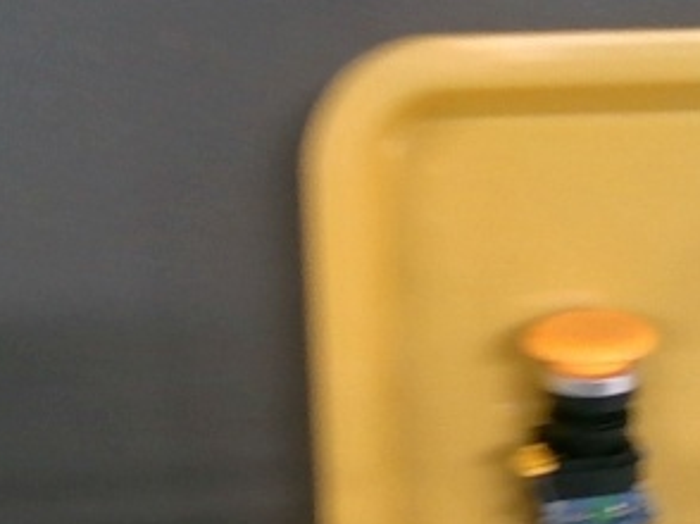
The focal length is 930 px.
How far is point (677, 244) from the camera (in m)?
0.303
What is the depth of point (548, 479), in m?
0.290
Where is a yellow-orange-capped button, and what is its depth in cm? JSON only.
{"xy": [594, 341], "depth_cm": 28.4}
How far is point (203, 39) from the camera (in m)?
0.278
